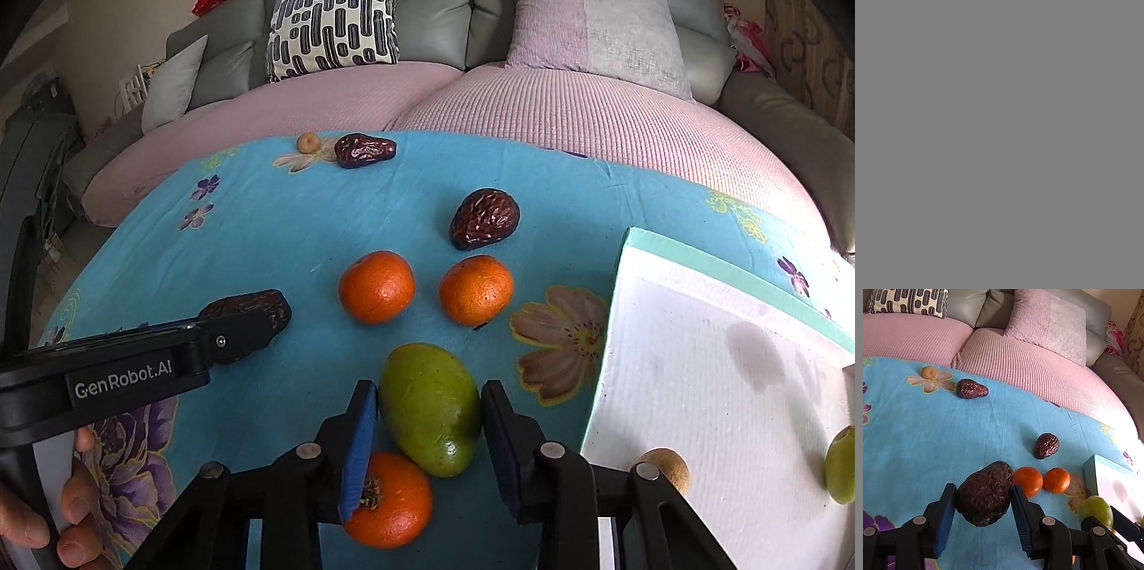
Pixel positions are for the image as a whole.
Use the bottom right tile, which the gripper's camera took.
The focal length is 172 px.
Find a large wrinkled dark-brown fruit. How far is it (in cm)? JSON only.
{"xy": [984, 493], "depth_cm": 10.3}
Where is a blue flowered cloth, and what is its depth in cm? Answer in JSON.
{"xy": [912, 441], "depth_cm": 19.8}
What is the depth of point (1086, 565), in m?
0.05
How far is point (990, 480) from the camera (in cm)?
11.1
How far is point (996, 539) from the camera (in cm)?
15.6
